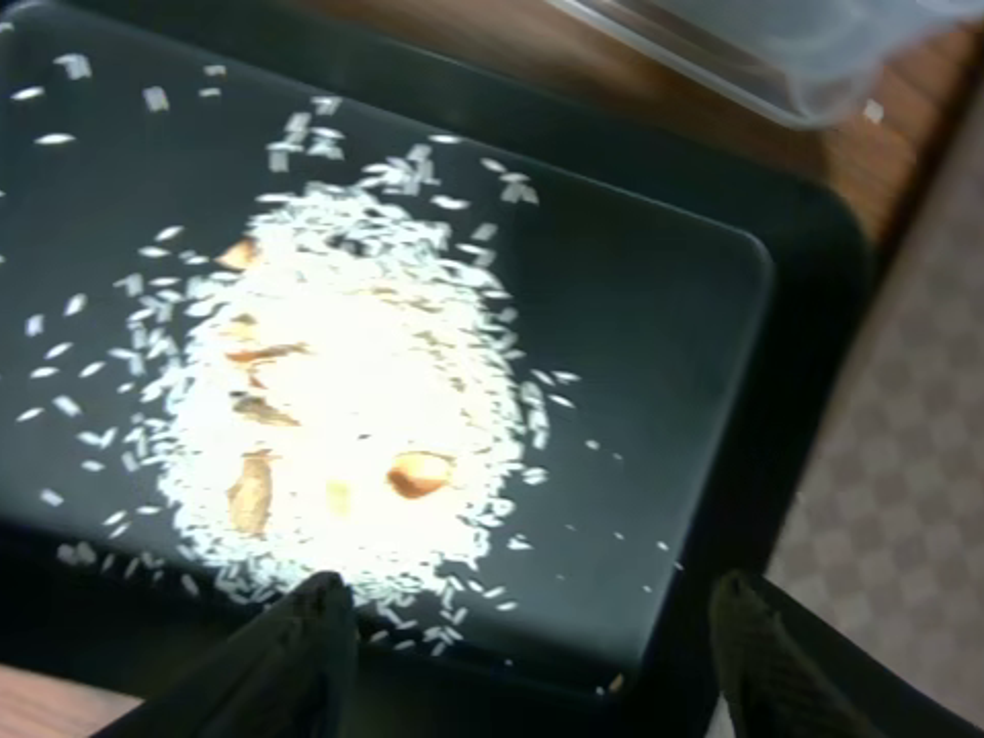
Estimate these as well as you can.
The lateral correction needed for the black tray @ (138,632) is to the left.
To bring the jaws onto the black tray @ (138,632) vertically in the wrist view, the gripper should travel 8.8 centimeters down.
The black tray @ (138,632) has a depth from the camera of 20.1 centimeters.
